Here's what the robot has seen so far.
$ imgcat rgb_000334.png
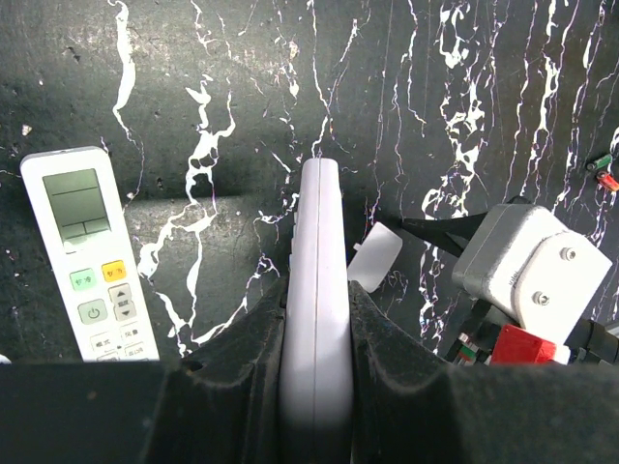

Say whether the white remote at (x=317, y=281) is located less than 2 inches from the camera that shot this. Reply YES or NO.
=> NO
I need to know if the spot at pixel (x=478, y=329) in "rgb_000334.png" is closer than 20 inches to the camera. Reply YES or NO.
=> YES
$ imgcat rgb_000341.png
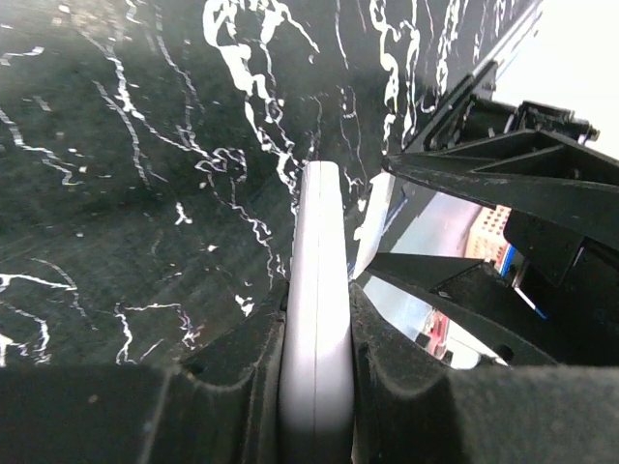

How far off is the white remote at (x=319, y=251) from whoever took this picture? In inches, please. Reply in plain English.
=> The camera is separated from the white remote at (x=319, y=251) by 5.0 inches.
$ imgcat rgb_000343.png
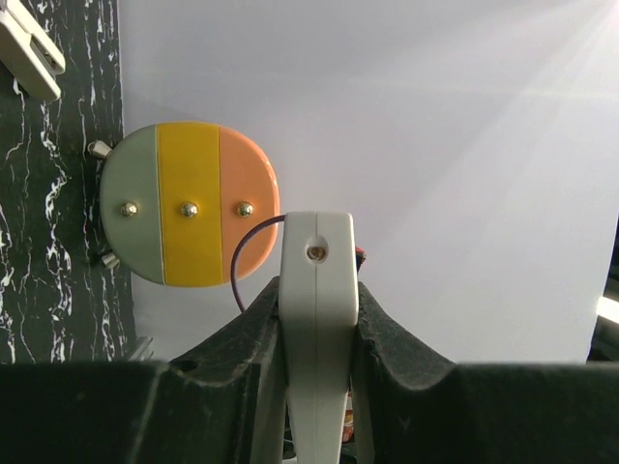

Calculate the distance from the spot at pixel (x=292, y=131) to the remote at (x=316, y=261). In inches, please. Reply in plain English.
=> The vector from the spot at pixel (x=292, y=131) to the remote at (x=316, y=261) has a length of 27.6 inches.
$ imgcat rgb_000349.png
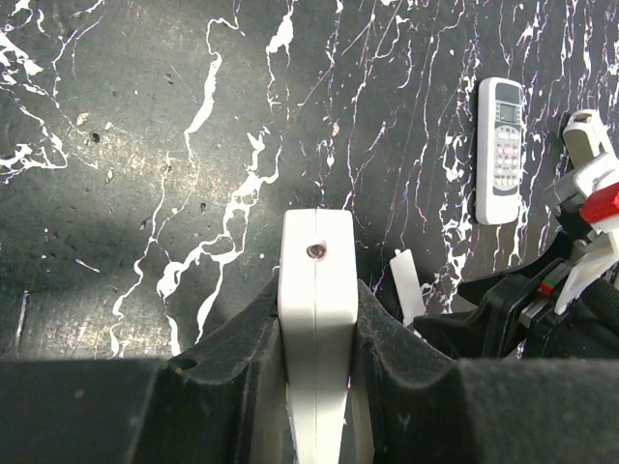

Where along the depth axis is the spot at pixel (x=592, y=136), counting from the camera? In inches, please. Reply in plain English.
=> In this image, the depth of the spot at pixel (x=592, y=136) is roughly 18.1 inches.
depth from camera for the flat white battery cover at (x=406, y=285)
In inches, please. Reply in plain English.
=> The flat white battery cover at (x=406, y=285) is at a depth of 13.5 inches.
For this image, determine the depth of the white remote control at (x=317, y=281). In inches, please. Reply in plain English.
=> Looking through the camera, the white remote control at (x=317, y=281) is about 4.4 inches away.
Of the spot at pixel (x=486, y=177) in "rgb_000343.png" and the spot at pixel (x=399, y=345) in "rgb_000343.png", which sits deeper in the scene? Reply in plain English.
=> Looking at the spot at pixel (x=486, y=177) in "rgb_000343.png" and the spot at pixel (x=399, y=345) in "rgb_000343.png", the one further back is the spot at pixel (x=486, y=177) in "rgb_000343.png".
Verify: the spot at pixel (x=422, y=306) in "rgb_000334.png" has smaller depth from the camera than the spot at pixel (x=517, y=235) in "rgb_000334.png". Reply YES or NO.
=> NO
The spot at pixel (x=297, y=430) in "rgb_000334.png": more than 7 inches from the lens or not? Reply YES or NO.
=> NO
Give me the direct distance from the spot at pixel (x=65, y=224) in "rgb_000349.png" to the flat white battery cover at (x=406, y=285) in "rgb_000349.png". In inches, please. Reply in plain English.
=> The actual distance between the spot at pixel (x=65, y=224) in "rgb_000349.png" and the flat white battery cover at (x=406, y=285) in "rgb_000349.png" is close to 9.7 inches.
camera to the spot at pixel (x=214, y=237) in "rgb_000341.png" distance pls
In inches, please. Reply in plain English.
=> The spot at pixel (x=214, y=237) in "rgb_000341.png" lies at roughly 10.0 inches from the camera.
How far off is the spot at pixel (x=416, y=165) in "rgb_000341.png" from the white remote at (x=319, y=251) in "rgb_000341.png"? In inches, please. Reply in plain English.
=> distance from the white remote at (x=319, y=251) in "rgb_000341.png" to the spot at pixel (x=416, y=165) in "rgb_000341.png" is roughly 3.1 inches
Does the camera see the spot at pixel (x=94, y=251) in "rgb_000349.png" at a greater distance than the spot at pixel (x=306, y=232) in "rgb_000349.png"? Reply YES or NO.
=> YES
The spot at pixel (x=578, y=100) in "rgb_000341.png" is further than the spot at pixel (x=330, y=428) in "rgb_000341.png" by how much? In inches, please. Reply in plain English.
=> Relative to the camera, the spot at pixel (x=578, y=100) in "rgb_000341.png" is deeper than the spot at pixel (x=330, y=428) in "rgb_000341.png" by 24.1 inches.
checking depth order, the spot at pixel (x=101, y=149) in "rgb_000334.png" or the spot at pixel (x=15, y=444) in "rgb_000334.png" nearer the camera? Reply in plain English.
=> Measured from the camera, the closer of the spot at pixel (x=101, y=149) in "rgb_000334.png" and the spot at pixel (x=15, y=444) in "rgb_000334.png" is the spot at pixel (x=15, y=444) in "rgb_000334.png".
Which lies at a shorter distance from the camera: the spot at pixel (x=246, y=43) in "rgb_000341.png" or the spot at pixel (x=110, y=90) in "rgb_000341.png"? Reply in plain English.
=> For the spot at pixel (x=246, y=43) in "rgb_000341.png" versus the spot at pixel (x=110, y=90) in "rgb_000341.png", closer to the camera is the spot at pixel (x=110, y=90) in "rgb_000341.png".
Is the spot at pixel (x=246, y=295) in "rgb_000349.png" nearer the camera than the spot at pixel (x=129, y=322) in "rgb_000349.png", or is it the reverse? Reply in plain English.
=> Checking the spot at pixel (x=246, y=295) in "rgb_000349.png" against the spot at pixel (x=129, y=322) in "rgb_000349.png", the one with less depth is the spot at pixel (x=129, y=322) in "rgb_000349.png".
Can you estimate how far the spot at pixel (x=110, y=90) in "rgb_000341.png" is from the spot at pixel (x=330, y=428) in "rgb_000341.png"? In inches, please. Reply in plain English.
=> As the crow flies, the spot at pixel (x=330, y=428) in "rgb_000341.png" to the spot at pixel (x=110, y=90) in "rgb_000341.png" is 6.2 inches.
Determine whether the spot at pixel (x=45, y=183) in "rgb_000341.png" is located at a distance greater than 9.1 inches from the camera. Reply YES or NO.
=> NO
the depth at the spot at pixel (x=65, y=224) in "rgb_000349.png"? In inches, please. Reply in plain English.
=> Measured from the camera, the spot at pixel (x=65, y=224) in "rgb_000349.png" is 8.1 inches away.
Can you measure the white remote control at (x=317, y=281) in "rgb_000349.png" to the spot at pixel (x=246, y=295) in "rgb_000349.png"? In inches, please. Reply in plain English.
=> Taking depth into account, the white remote control at (x=317, y=281) in "rgb_000349.png" and the spot at pixel (x=246, y=295) in "rgb_000349.png" are 6.3 inches apart.
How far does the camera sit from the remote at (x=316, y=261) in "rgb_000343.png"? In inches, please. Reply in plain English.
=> Looking through the camera, the remote at (x=316, y=261) in "rgb_000343.png" is about 4.5 inches away.
